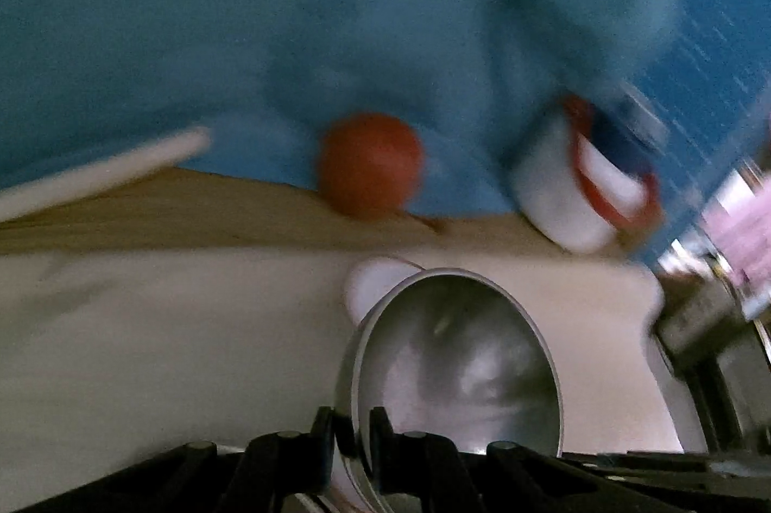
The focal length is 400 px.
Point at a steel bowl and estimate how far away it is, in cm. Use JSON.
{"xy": [457, 364], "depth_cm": 19.5}
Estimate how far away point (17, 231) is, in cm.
18.3
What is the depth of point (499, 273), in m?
0.358
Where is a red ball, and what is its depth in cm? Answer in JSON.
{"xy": [370, 165], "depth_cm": 24.0}
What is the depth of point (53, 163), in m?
0.199
